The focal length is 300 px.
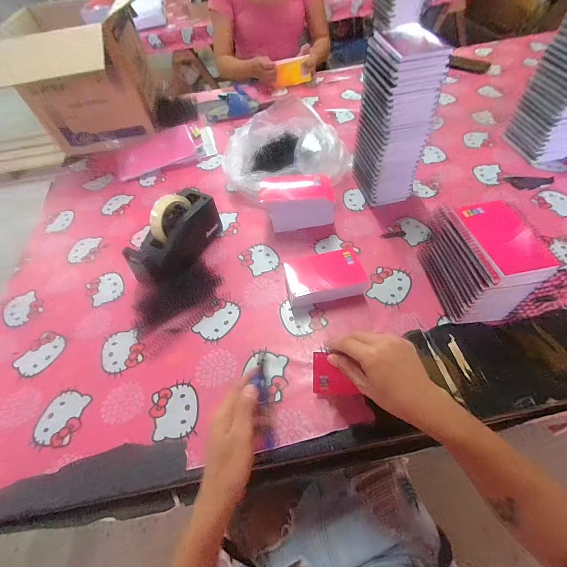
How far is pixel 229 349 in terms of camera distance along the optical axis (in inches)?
20.38

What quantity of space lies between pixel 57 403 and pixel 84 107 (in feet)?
2.718

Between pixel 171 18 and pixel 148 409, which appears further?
pixel 171 18

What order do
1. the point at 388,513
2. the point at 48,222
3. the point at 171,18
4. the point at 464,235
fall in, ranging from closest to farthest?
1. the point at 464,235
2. the point at 388,513
3. the point at 48,222
4. the point at 171,18

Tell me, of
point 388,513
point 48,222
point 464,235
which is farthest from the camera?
point 48,222

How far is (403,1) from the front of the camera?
803 millimetres

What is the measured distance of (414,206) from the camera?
0.678 metres

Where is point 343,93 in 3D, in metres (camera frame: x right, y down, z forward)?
(0.208, -0.659, 1.047)

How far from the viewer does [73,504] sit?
15.98 inches

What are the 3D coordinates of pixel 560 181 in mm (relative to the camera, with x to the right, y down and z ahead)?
(674, -248, 735)

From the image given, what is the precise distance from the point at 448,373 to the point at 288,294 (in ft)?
0.959

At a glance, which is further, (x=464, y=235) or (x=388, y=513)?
(x=388, y=513)

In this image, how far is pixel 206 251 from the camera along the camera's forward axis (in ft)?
2.146

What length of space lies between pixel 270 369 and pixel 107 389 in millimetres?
269

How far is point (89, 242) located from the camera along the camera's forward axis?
71.8cm

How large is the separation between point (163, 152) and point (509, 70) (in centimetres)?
120.9

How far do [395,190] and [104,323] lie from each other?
2.162 feet

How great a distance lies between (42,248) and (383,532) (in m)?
0.901

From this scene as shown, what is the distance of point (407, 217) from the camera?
2.155ft

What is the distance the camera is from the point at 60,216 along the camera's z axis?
78.3 centimetres

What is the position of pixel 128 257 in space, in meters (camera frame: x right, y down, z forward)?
(-0.286, -0.048, 0.556)

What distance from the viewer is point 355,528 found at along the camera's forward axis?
0.484 meters
